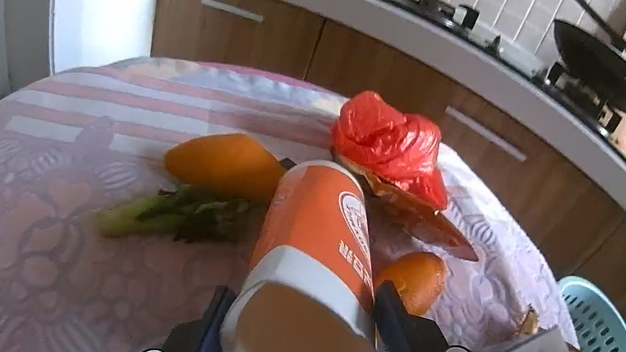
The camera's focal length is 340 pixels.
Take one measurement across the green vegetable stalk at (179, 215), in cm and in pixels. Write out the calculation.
True span: about 3.1 cm
Opposite edges: (178, 240), (182, 185)
Apparent span = sqrt((182 - 178)^2 + (240 - 185)^2) = 55 px
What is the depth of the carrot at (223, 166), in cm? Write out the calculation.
True span: about 3.8 cm
Opposite edges: (216, 193), (234, 132)
Apparent span = sqrt((234 - 216)^2 + (193 - 132)^2) = 64 px
Depth = focal length * true span / apparent span = 340 * 3.8 / 64 = 20.2 cm
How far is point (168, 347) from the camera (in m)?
0.08
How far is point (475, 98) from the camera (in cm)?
42.7
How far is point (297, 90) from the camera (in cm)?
35.2
